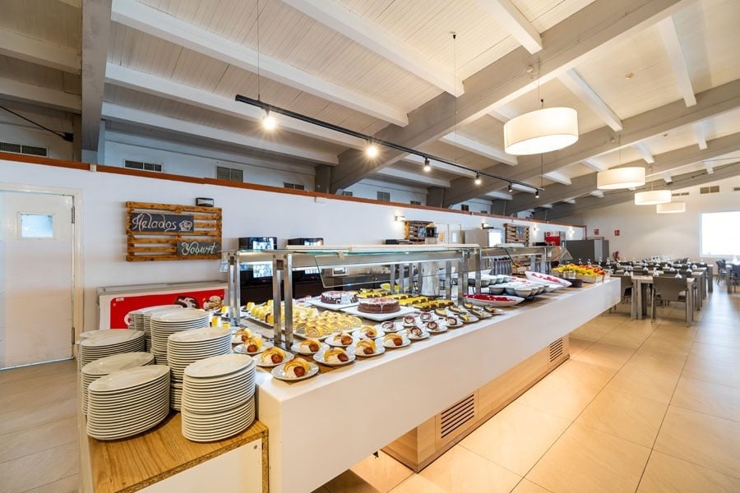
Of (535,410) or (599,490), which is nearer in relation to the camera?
(599,490)

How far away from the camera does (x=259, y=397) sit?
1.27m

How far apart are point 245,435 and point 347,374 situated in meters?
0.44

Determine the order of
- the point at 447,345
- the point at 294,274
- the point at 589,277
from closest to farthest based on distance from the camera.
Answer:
the point at 447,345, the point at 589,277, the point at 294,274

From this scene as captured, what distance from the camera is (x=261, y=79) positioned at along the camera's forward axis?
16.5ft

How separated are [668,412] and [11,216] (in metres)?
7.29

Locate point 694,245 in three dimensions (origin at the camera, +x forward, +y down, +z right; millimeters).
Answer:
(13859, -54, 14226)

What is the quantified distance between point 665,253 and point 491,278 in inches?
656

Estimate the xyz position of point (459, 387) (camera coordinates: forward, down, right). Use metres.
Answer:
(1.96, 0.87, 0.55)

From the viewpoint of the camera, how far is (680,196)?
14.1 meters

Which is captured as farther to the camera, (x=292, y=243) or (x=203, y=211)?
(x=292, y=243)

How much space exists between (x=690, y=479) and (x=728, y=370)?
2769 millimetres

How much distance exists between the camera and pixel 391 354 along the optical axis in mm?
1616

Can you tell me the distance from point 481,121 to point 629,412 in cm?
579

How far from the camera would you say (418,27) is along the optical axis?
414cm

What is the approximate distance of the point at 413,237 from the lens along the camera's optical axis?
8219 mm

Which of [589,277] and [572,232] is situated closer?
[589,277]

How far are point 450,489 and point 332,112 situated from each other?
19.8ft

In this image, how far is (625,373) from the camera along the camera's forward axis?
12.2ft

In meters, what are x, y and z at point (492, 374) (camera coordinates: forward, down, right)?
(2.24, 0.91, 0.87)

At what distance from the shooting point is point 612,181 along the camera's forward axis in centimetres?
574

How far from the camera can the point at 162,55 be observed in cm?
438

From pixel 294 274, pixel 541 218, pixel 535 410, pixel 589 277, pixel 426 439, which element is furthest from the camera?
pixel 541 218
